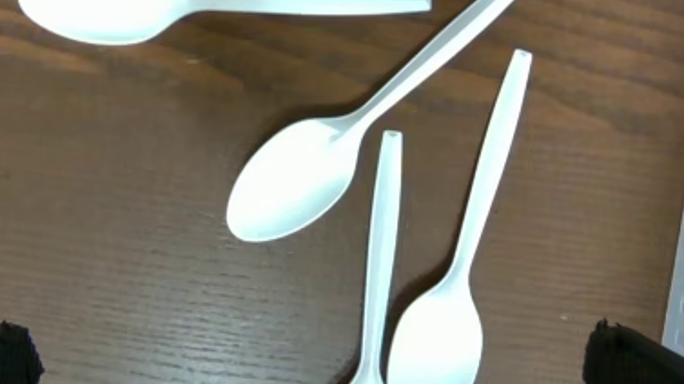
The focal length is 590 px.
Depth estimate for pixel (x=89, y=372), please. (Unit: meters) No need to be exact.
Somewhere near 0.25 metres.
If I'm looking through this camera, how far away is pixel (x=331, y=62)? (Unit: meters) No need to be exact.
Depth: 0.25 metres.
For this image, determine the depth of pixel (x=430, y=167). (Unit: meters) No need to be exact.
Depth: 0.26 metres.
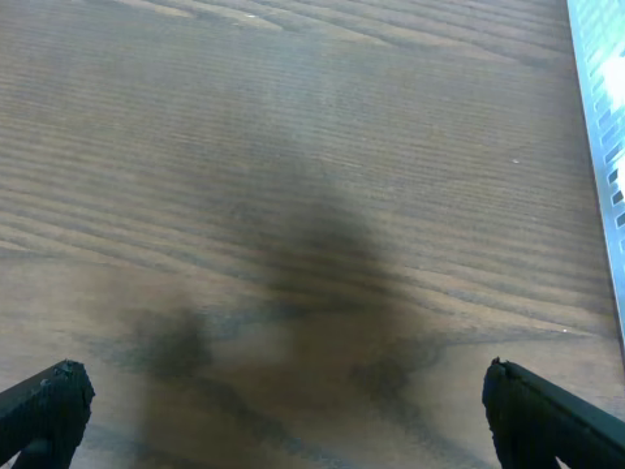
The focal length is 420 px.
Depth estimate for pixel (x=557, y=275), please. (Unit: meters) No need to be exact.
Somewhere near 0.22 metres.
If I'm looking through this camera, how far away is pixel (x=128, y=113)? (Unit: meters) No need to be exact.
Depth: 0.24 metres.
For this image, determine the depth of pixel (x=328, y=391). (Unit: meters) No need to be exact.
Depth: 0.18 metres.
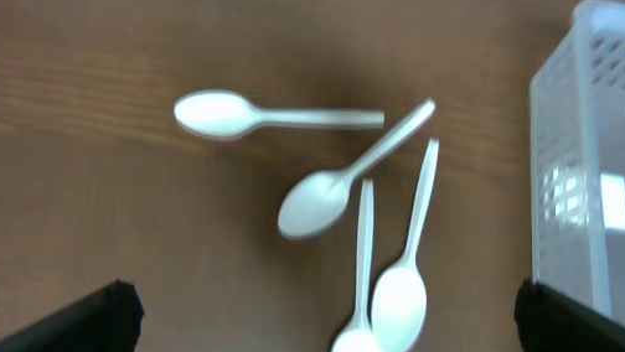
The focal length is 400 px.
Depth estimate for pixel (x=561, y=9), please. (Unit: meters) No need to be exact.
Somewhere near 0.39 metres.
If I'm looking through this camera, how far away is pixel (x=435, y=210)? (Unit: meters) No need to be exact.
Depth: 0.32 metres.
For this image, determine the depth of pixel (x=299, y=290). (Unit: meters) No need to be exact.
Depth: 0.29 metres.
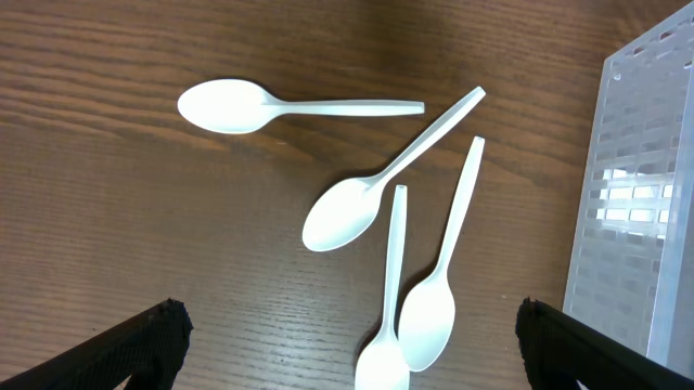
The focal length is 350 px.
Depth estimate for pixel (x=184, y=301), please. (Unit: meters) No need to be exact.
Somewhere near 0.25 metres.
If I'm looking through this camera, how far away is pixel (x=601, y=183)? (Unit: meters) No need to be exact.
Depth: 0.24 metres.
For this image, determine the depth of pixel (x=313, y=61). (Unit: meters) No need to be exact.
Depth: 0.25 metres.
